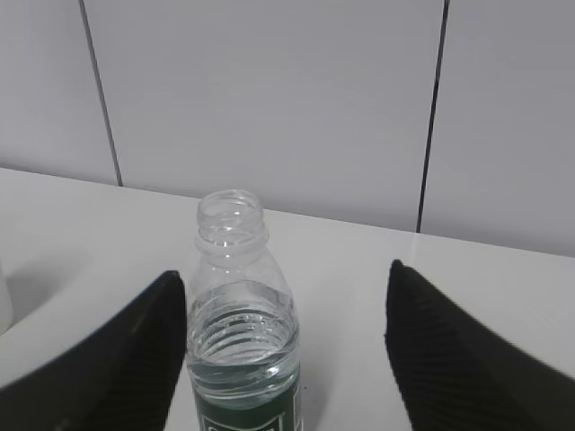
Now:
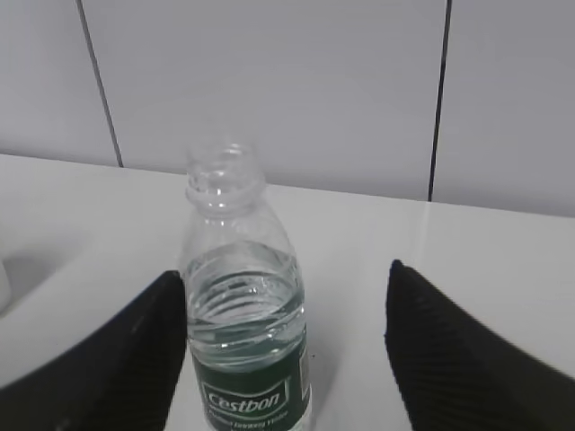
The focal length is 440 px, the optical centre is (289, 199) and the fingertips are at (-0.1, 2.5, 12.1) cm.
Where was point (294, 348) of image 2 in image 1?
[289, 386]
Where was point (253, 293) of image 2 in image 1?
[251, 330]
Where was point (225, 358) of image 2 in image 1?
[224, 392]
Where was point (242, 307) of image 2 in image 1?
[240, 344]
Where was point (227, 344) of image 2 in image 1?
[226, 379]
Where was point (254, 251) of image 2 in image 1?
[254, 290]
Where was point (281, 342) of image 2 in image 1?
[277, 377]
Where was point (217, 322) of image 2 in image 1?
[217, 361]
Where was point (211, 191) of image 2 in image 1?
[219, 243]
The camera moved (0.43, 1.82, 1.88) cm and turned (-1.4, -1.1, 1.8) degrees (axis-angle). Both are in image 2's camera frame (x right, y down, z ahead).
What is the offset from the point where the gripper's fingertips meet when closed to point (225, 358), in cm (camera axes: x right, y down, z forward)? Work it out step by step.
Match in image 1: (224, 392)
Lens distortion: small
Without the rotation = (224, 392) rotated by (1.4, 1.1, -1.8) degrees = (239, 381)
Parallax in y = 381 - 358 = 23 px
Pixels from centre = 381 - 199 = 182 px
Depth = (focal length × move down - pixels from centre × move ahead) / parallax = (440 × 1.82 - 182 × 1.88) / 23 = (800.8 - 342.16) / 23 = 458.64 / 23 = 19.9 cm
Right of the camera = (x - centre x) × depth / focal length = (225 - 289) × 19.9 / 440 = -2.9 cm
Down from the camera = (y - centre y) × depth / focal length = (358 - 199) × 19.9 / 440 = 7.2 cm
From the fingertips = (right, down, depth) - fingertips = (-2.9, 7.2, 19.9) - (-0.1, 2.5, 12.1) = (-2.8, 4.7, 7.8) cm
Between the fingers? no
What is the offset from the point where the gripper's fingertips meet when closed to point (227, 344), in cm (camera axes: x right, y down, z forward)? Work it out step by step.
Match in image 1: (226, 379)
Lens distortion: small
Without the rotation = (226, 379) rotated by (1.4, 1.1, -1.8) degrees = (241, 368)
Parallax in y = 368 - 344 = 24 px
Pixels from centre = 368 - 199 = 169 px
Depth = (focal length × move down - pixels from centre × move ahead) / parallax = (440 × 1.82 - 169 × 1.88) / 24 = (800.8 - 317.72) / 24 = 483.08 / 24 = 20.1 cm
Right of the camera = (x - centre x) × depth / focal length = (227 - 289) × 20.1 / 440 = -2.8 cm
Down from the camera = (y - centre y) × depth / focal length = (344 - 199) × 20.1 / 440 = 6.6 cm
From the fingertips = (right, down, depth) - fingertips = (-2.8, 6.6, 20.1) - (-0.1, 2.5, 12.1) = (-2.7, 4.1, 8.0) cm
Between the fingers? no
